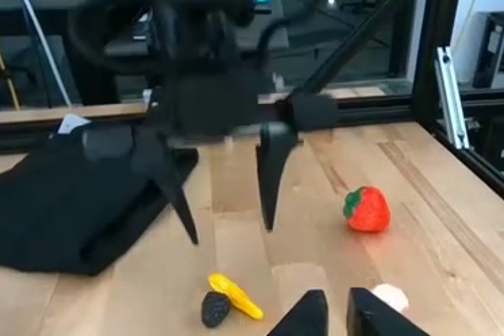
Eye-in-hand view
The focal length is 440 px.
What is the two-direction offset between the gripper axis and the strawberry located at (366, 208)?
right: 56 mm; down: 68 mm
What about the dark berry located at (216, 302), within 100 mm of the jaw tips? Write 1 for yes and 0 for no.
0
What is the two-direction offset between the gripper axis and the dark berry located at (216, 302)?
left: 73 mm; down: 112 mm
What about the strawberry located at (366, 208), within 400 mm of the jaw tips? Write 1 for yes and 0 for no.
1
